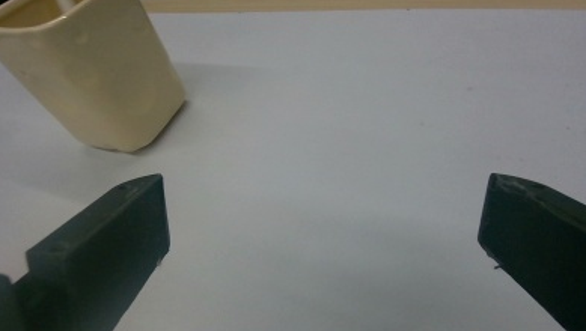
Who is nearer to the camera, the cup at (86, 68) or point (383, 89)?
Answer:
The cup at (86, 68)
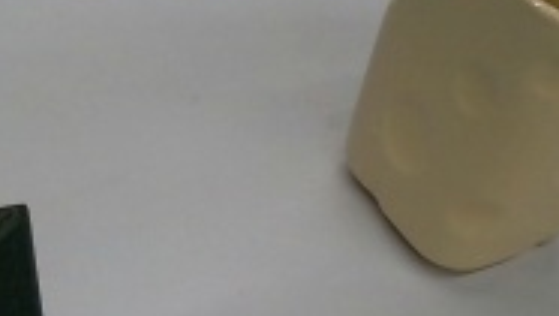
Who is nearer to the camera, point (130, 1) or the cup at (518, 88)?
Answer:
The cup at (518, 88)
